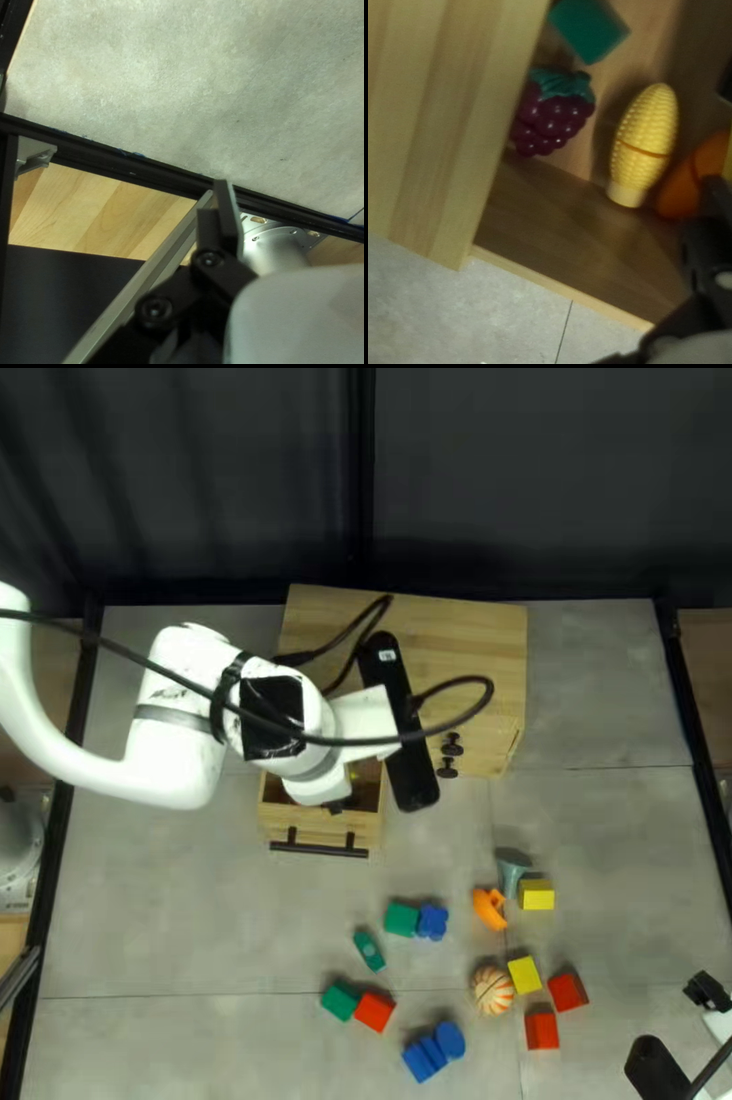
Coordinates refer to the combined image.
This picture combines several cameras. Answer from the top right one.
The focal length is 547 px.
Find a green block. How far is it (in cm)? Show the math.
Location: (588, 23)
Edge pixels: (565, 42), (609, 4)
Size in the image = √((609 − 565)² + (42 − 4)²) = 58 px
Real size ≈ 3.2 cm
Distance = focal length × real size / size in the image = 547 × 3.2 / 58 = 30.2 cm
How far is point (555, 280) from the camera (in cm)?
24.4
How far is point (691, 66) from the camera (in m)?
0.323
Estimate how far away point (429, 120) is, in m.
0.224
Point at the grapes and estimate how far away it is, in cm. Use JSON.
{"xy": [552, 116], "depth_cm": 32.6}
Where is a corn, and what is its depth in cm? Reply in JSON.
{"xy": [644, 139], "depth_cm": 32.0}
